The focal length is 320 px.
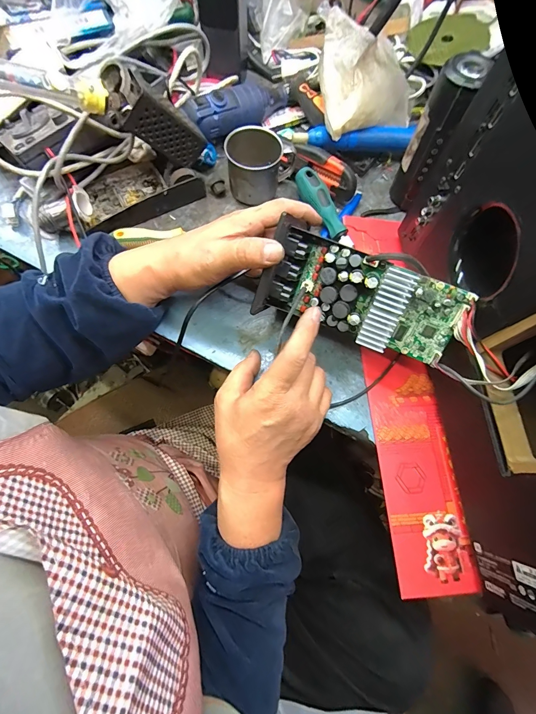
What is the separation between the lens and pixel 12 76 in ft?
0.842

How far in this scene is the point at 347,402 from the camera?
353 millimetres

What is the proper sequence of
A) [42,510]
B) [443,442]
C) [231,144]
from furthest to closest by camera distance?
[231,144], [443,442], [42,510]

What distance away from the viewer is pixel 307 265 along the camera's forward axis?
311 millimetres

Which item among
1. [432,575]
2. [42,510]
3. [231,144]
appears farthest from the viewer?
[231,144]

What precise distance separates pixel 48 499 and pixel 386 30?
2.179 feet

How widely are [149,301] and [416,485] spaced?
0.330 metres

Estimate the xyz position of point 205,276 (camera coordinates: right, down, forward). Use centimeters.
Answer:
(-5.7, -7.3, 29.1)

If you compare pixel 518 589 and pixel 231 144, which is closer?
pixel 518 589

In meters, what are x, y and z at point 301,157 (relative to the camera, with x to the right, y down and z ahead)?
(0.043, -0.257, 0.415)

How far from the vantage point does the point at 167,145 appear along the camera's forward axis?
365 millimetres

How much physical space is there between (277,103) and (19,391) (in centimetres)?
50.5

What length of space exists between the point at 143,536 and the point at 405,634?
309 millimetres

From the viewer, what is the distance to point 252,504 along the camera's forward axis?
299 millimetres

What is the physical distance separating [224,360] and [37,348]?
187 millimetres

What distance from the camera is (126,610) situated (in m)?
0.204

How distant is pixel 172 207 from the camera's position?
1.377 ft

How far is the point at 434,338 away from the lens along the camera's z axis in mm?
296

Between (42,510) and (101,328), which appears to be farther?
(101,328)

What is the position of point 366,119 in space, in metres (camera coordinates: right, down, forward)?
(0.120, -0.290, 0.395)

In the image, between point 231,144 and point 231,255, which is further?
point 231,144

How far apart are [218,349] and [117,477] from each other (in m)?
0.165

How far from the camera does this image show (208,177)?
44.6 cm
